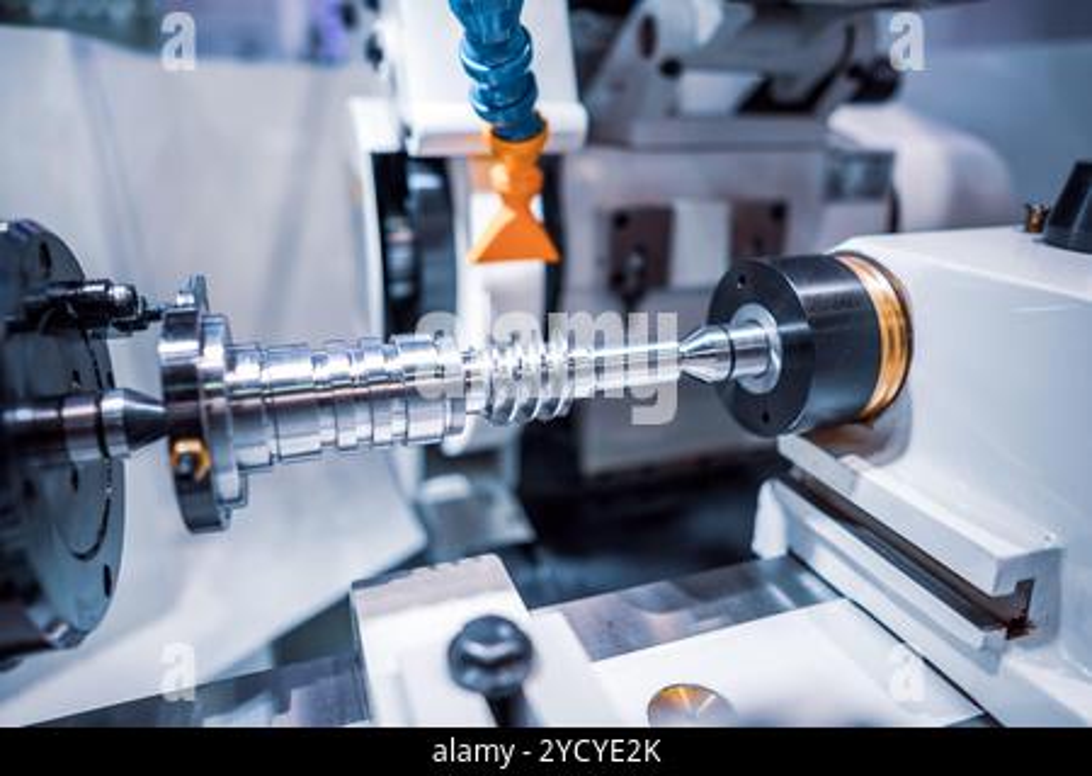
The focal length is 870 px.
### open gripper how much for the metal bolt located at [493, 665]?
Around 2.8 centimetres across.

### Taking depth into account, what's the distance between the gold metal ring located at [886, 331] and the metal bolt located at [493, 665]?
My estimate is 22.5 centimetres.

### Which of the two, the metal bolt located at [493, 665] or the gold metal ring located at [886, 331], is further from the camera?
That would be the gold metal ring.

